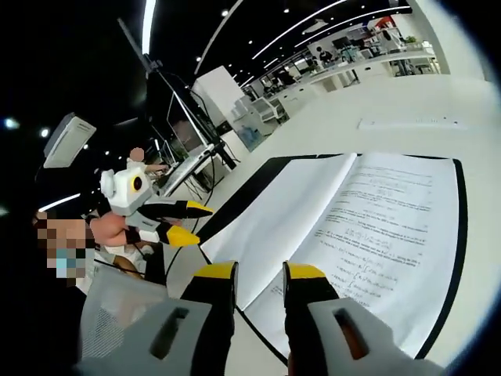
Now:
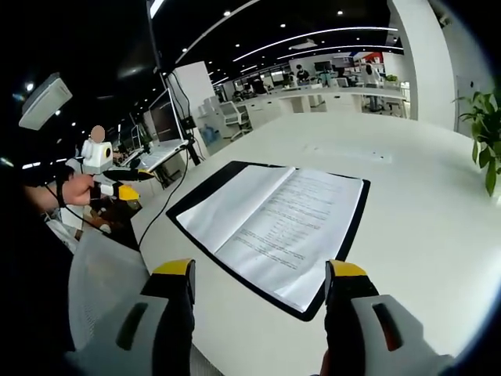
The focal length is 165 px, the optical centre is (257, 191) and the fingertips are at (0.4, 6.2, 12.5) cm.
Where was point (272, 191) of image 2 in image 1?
[333, 194]
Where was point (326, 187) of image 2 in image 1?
[409, 180]
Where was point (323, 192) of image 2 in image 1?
[408, 188]
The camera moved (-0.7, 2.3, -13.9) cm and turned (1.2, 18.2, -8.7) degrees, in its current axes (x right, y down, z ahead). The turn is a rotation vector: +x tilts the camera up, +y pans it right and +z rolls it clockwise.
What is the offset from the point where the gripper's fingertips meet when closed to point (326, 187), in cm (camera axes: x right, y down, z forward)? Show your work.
Same point in image 1: (409, 180)
Lens distortion: too large to triangulate
Depth ~ 33.8 cm
Right of the camera ~ 15.0 cm
Down from the camera ~ -0.9 cm
From the fingertips = (right, down, depth) - fingertips = (15.0, -0.9, 33.8) - (0.4, 6.2, 12.5) = (14.6, -7.1, 21.3) cm
Between the fingers? no
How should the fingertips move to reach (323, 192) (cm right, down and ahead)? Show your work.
Same point in image 1: (408, 188)
Lens distortion: too large to triangulate
Depth ~ 32.8 cm
Right of the camera ~ 14.0 cm
Down from the camera ~ 0.2 cm
From the fingertips = (right, down, depth) - fingertips = (14.0, 0.2, 32.8) - (0.4, 6.2, 12.5) = (13.6, -6.0, 20.3) cm
Between the fingers? no
